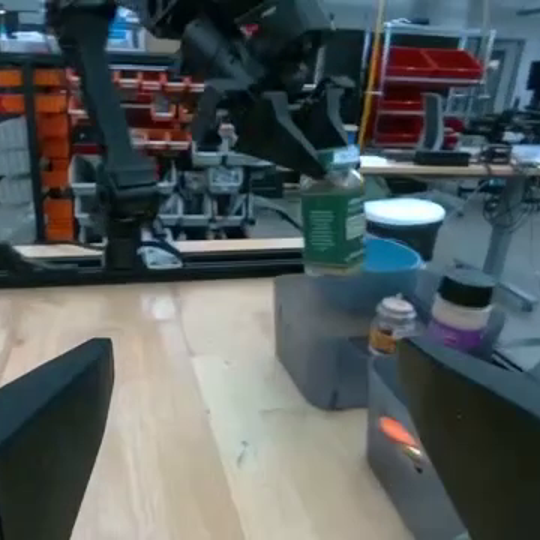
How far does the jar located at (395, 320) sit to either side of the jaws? 18.4 centimetres to the right
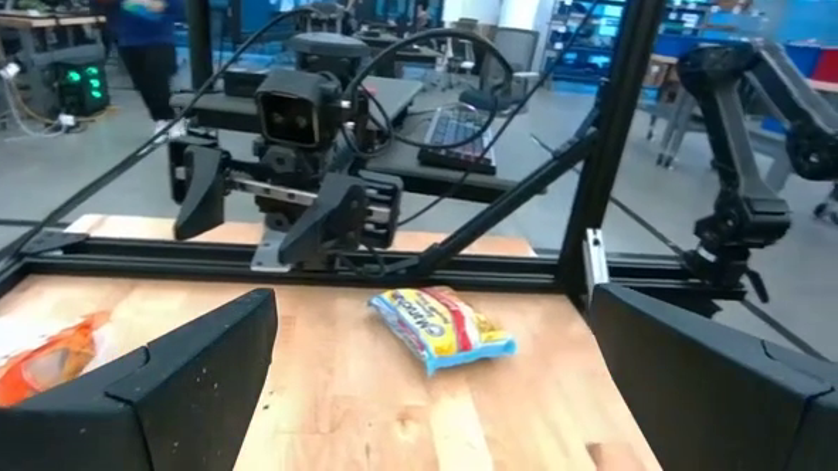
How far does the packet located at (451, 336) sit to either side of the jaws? 5.6 centimetres to the right
